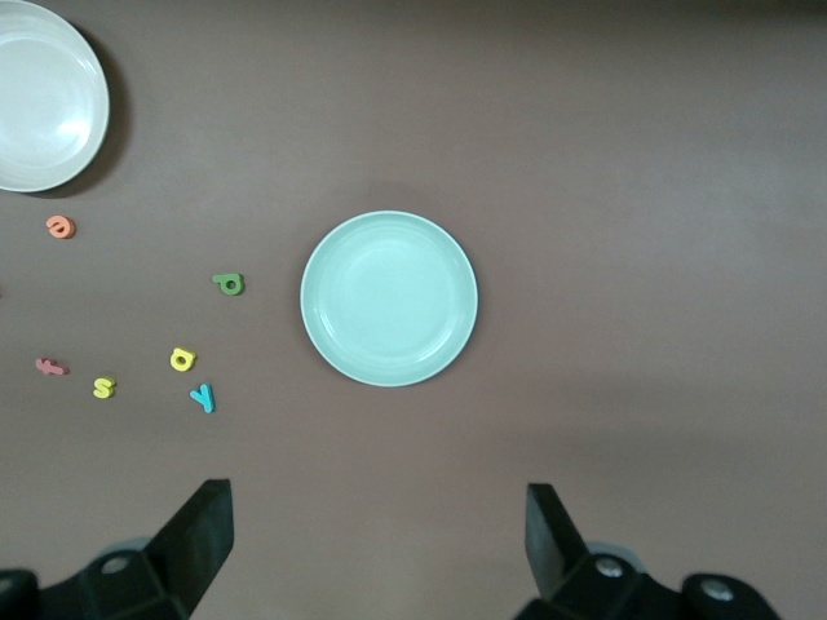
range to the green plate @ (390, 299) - 58.5 centimetres.
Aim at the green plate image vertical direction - Up.
